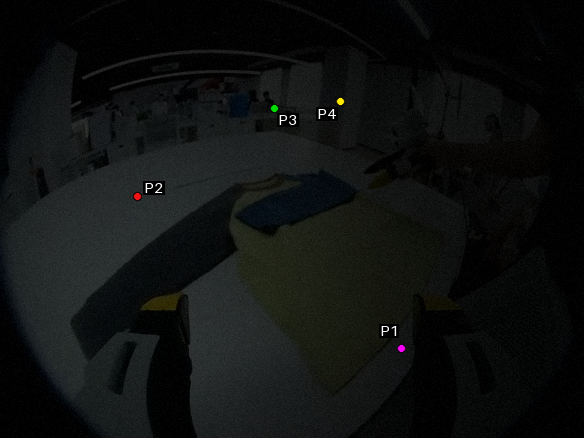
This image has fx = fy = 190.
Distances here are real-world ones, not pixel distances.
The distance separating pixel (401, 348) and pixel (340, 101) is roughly 4.72m.
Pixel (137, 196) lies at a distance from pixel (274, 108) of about 4.29m.
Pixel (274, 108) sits 3.92m from the camera.
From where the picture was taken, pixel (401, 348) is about 0.16m away.
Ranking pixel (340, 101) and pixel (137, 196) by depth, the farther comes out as pixel (340, 101).
